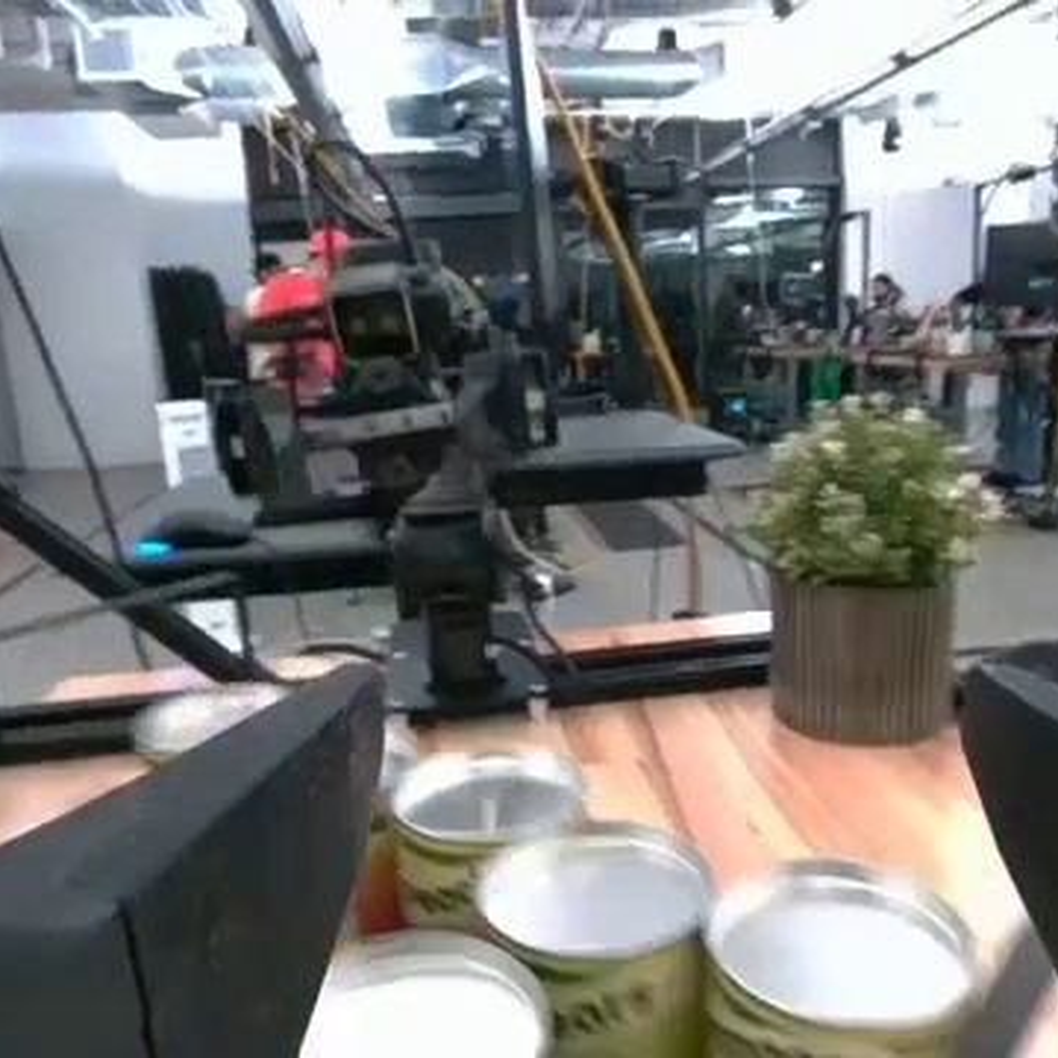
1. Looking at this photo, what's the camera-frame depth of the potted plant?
The potted plant sits about 62.8 cm away.
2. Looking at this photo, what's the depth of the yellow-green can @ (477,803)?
The yellow-green can @ (477,803) sits about 31.3 cm away.
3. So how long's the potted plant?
Estimated 23.2 cm.
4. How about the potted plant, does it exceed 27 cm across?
No.
